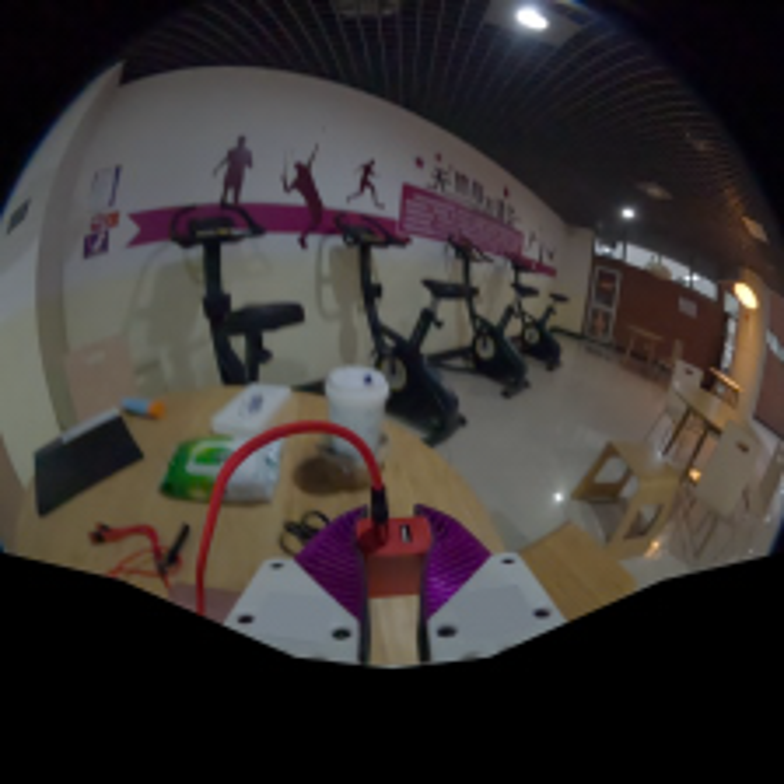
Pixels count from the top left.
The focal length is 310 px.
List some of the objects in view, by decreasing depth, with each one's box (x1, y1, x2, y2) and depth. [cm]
- exercise bike: [508, 252, 567, 371]; 396.7 cm
- exercise bike: [427, 238, 528, 399]; 303.9 cm
- exercise bike: [336, 214, 466, 444]; 216.6 cm
- exercise bike: [172, 203, 304, 385]; 129.1 cm
- white box: [210, 385, 290, 438]; 57.8 cm
- white plastic cup: [326, 368, 388, 458]; 40.0 cm
- green wet wipes pack: [161, 438, 284, 504]; 36.4 cm
- black scissors: [280, 511, 329, 556]; 33.0 cm

